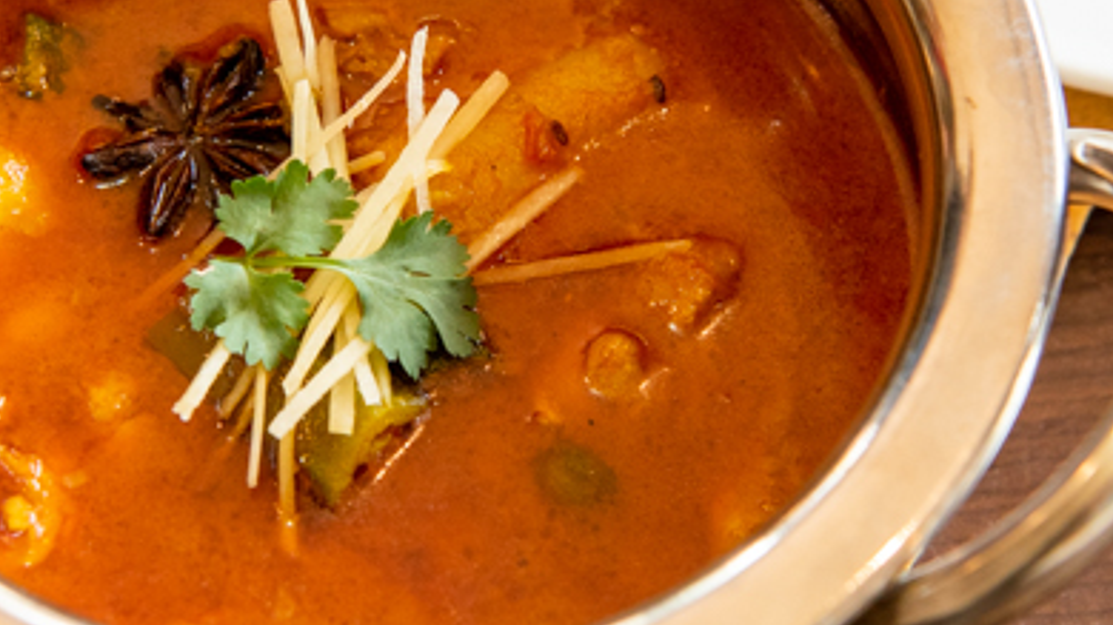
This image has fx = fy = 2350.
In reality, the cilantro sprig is 3.4 cm wide.
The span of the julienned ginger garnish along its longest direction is 6.7 cm.
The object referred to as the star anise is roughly 2.6 cm long.
